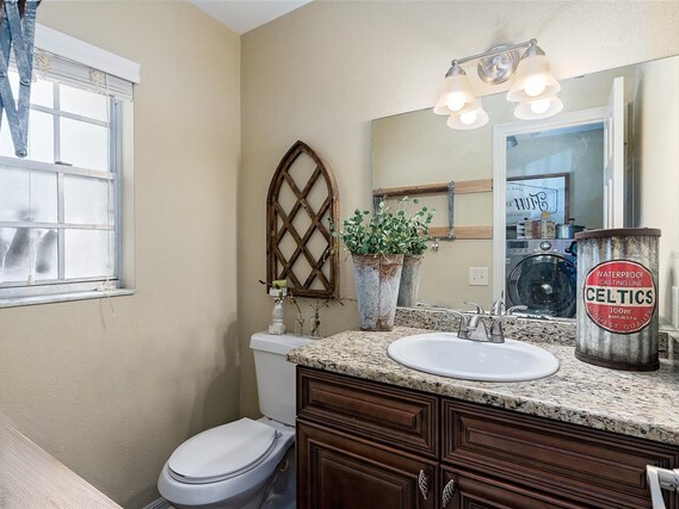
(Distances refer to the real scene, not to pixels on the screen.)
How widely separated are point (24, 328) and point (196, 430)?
0.98 metres

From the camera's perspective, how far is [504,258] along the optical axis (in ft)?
4.94

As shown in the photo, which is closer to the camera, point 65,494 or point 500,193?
point 65,494

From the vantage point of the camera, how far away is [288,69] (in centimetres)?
205

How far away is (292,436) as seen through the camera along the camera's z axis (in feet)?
5.41

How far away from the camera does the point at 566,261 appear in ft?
4.55

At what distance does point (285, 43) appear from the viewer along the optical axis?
6.75 ft

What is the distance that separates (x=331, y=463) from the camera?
1220 mm

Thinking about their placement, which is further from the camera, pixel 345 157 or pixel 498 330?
pixel 345 157

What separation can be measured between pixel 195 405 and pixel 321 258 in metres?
1.02

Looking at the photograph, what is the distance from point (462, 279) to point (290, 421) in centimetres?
102

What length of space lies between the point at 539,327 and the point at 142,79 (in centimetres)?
199

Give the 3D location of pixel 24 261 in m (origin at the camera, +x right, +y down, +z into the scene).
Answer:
(-1.23, 0.03, 1.46)

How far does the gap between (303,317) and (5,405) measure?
1.24 m

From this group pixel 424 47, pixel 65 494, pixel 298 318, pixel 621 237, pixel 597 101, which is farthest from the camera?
pixel 298 318

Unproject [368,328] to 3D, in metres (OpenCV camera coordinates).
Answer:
(0.12, 0.31, 1.62)

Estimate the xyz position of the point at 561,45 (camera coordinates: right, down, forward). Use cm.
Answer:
(80, -75, 140)

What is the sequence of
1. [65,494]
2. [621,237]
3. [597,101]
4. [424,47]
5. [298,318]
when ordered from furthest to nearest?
[298,318]
[424,47]
[597,101]
[621,237]
[65,494]

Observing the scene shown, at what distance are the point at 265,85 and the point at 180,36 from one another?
1.55 feet

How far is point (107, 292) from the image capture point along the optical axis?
1.65 metres

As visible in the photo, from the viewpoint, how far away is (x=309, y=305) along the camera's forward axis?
6.61ft

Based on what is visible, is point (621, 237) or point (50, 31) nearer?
point (621, 237)

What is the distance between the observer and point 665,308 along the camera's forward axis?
1.21m
